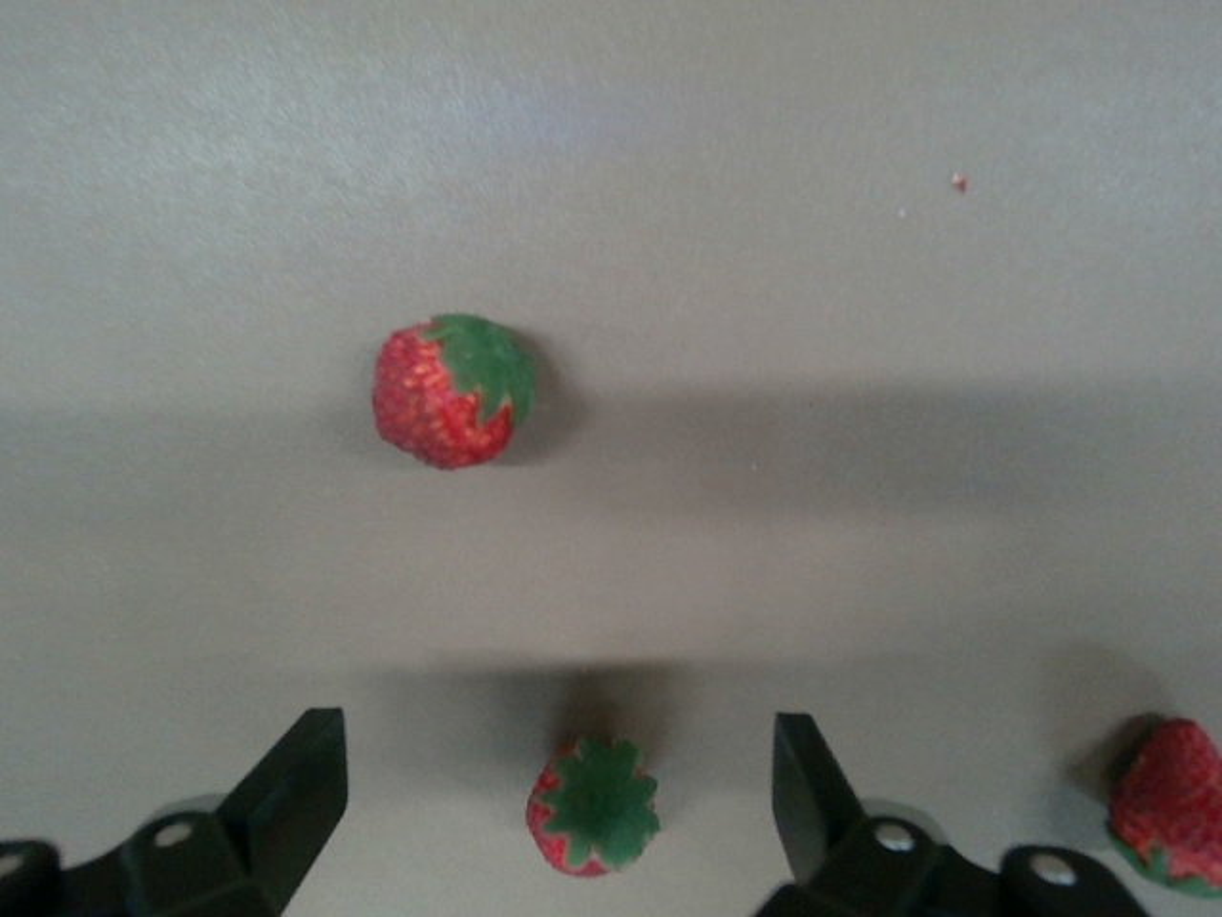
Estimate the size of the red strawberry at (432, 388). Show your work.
True size ~ 3.2 cm
Endpoints: (374, 381), (531, 401)
Size in the image = sqrt((531 - 374)**2 + (401 - 381)**2) = 158 px
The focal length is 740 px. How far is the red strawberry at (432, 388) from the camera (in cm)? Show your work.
Distance from the camera = focal length * true size / size in the image = 740 * 3.2 / 158 = 15.0 cm
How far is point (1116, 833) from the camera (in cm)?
18.2
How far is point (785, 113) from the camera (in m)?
0.158
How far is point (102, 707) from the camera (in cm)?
19.5
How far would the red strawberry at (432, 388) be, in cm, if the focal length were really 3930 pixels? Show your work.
Distance from the camera = focal length * true size / size in the image = 3930 * 3.2 / 158 = 79.6 cm
